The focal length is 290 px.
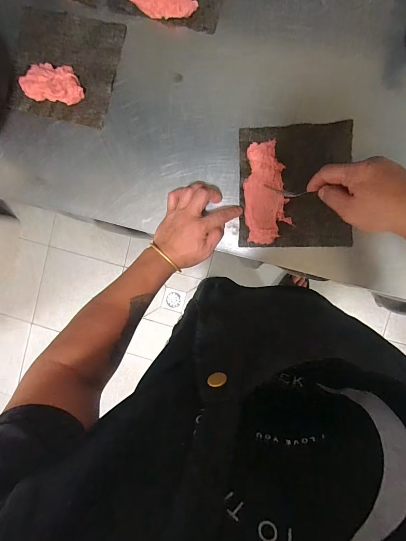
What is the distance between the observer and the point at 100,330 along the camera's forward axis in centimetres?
37.6

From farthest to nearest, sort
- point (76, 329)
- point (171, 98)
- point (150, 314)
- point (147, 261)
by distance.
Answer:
point (150, 314)
point (171, 98)
point (147, 261)
point (76, 329)

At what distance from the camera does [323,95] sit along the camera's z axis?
48.2cm

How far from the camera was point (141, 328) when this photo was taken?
4.318 feet

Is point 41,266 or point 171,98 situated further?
point 41,266

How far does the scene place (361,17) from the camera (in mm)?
465

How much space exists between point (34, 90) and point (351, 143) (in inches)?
21.74

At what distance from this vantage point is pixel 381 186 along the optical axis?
1.075ft

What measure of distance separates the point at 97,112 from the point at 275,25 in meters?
0.334

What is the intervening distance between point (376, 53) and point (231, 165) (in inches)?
11.04

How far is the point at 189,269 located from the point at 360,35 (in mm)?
987

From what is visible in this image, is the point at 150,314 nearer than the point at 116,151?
No

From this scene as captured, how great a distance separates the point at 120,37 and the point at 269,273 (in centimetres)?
97.3

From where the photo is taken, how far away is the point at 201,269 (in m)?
1.337

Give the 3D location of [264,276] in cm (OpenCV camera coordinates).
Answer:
(27.0, 2.8, 128.7)

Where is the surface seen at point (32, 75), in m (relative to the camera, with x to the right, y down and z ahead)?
(-0.300, -0.344, 0.516)

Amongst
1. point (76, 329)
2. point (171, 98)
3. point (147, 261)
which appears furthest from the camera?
point (171, 98)

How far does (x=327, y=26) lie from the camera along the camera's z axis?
474 mm

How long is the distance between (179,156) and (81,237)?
987 mm

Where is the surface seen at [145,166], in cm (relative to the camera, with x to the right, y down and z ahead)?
(-10.2, -18.5, 52.3)

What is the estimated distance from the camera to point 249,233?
0.493 m

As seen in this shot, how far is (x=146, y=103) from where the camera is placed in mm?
513

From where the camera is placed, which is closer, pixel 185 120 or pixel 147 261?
pixel 147 261
